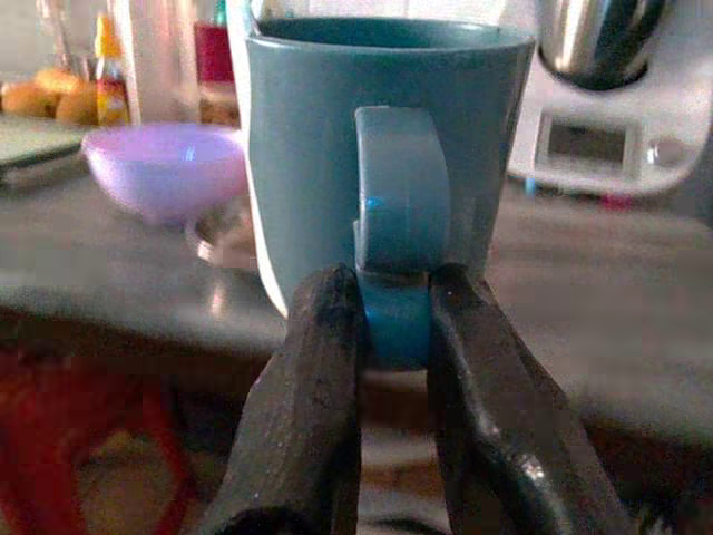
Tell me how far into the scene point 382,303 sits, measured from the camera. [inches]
approx. 3.3 in
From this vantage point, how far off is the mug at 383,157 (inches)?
approx. 3.3 in
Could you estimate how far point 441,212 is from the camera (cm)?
approx. 8.1 cm
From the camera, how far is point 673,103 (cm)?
approx. 54.1 cm
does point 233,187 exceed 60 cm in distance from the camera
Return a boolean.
false
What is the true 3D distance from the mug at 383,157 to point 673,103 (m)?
approx. 0.616 m
